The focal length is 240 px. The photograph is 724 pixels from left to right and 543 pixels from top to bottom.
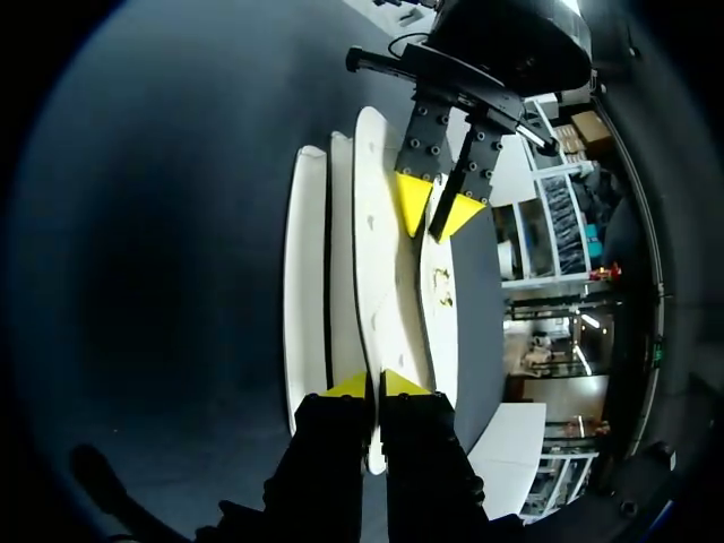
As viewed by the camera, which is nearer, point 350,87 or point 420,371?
point 420,371

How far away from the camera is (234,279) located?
109 mm

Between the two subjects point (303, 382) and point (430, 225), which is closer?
point (303, 382)

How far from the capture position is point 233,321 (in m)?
0.11

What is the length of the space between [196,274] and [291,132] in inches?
4.57

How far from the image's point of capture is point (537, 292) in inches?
85.85

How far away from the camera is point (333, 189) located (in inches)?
6.14

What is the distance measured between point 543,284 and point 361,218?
248.2 cm

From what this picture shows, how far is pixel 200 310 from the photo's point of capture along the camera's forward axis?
3.66 inches

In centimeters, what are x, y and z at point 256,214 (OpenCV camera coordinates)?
(-6.7, -3.8, 12.1)

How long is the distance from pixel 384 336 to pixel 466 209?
0.319 feet

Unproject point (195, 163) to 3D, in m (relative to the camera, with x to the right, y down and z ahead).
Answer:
(-0.096, -0.063, 0.090)

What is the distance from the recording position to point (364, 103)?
0.695 ft

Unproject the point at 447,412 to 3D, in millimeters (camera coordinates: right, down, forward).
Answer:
(26, 47, 74)

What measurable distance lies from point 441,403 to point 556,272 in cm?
250.4

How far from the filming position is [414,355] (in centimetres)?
13.1

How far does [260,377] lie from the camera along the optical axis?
112 millimetres

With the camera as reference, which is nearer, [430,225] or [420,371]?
[420,371]

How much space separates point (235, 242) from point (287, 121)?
0.328 feet

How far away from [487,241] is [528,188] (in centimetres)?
19.5

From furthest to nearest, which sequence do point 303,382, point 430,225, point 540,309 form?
point 540,309
point 430,225
point 303,382

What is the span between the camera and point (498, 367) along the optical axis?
0.53 meters

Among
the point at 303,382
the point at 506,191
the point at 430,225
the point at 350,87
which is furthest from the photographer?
the point at 506,191
